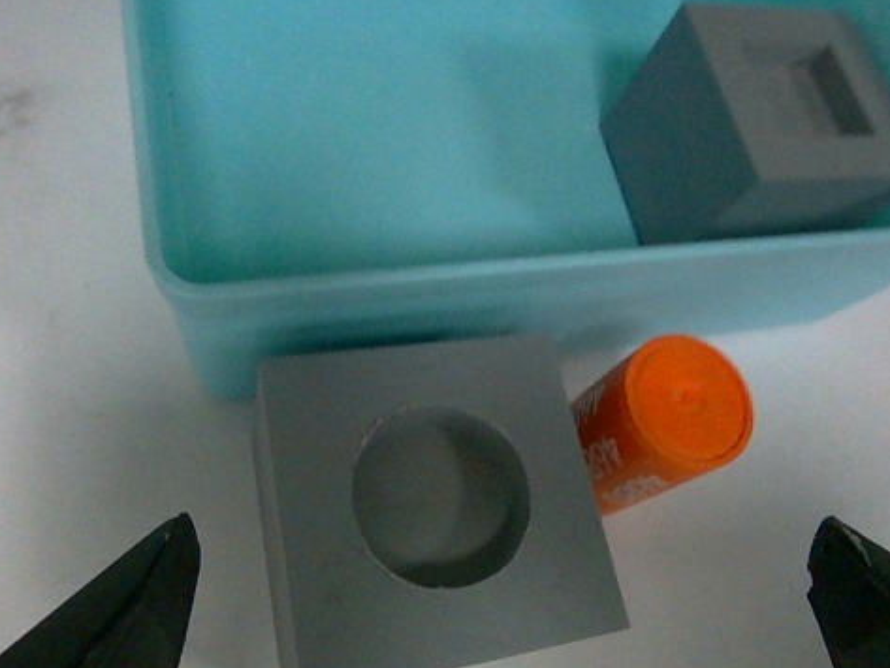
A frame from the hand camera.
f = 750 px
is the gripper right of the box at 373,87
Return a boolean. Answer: True
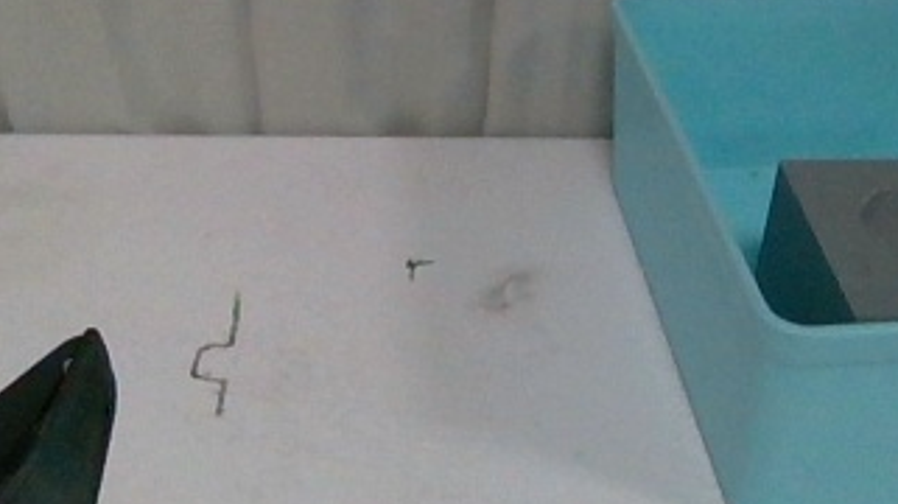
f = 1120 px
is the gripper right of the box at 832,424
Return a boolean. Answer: False
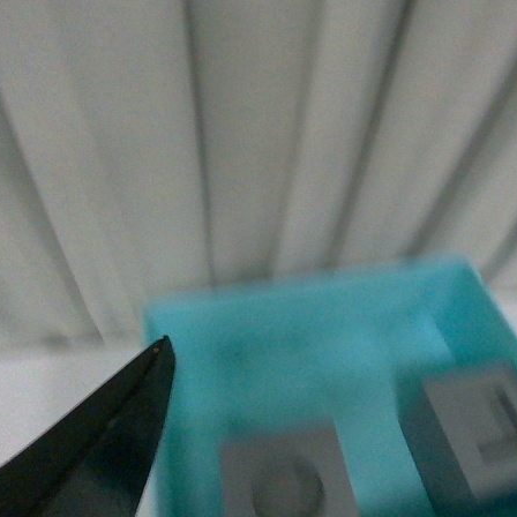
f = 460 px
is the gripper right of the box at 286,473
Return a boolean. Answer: True
